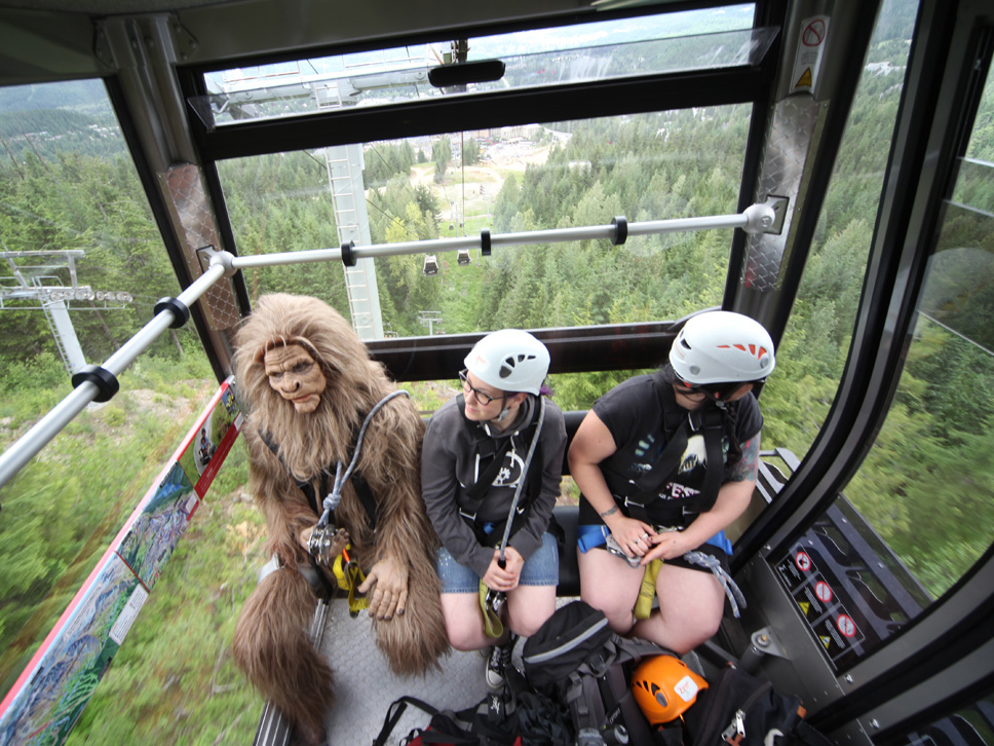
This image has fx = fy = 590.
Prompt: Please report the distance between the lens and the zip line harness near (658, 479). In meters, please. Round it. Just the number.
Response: 1.6

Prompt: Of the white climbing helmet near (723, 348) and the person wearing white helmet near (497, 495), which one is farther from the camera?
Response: person wearing white helmet

